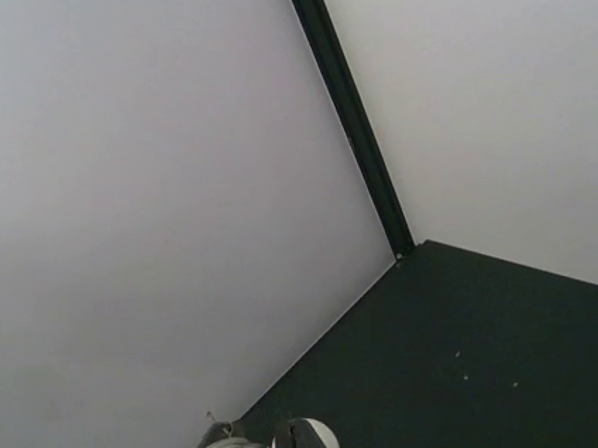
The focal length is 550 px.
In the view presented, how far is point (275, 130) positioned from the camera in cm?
79.6

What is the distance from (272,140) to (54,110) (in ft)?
1.01

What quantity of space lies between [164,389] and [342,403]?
250mm

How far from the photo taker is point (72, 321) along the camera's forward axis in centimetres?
65.6

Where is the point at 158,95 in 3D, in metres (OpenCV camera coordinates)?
(-0.173, -0.158, 0.674)

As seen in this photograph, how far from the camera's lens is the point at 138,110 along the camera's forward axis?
2.172 ft

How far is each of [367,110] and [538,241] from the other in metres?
0.30

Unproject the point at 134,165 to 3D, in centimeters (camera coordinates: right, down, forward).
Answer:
(-20.3, -7.2, 67.0)

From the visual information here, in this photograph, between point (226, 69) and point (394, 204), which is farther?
point (394, 204)

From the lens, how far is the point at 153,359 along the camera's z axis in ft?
2.42

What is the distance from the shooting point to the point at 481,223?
0.84 m

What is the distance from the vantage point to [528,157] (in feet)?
2.29

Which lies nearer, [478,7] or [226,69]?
[478,7]

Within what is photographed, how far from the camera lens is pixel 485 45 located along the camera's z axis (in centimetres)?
64.1

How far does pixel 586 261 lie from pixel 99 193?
620 millimetres

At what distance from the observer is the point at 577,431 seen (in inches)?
23.74

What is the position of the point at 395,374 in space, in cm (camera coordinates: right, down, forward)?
(13.1, 20.5, 75.8)

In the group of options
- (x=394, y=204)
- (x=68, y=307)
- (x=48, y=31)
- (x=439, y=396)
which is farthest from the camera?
(x=394, y=204)

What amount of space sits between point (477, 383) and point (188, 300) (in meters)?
0.39

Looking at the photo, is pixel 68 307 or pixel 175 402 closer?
pixel 68 307

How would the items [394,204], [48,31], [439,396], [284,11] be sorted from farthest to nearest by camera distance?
[394,204] > [284,11] > [439,396] > [48,31]

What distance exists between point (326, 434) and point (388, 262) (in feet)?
1.24

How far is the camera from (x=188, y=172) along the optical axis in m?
0.72
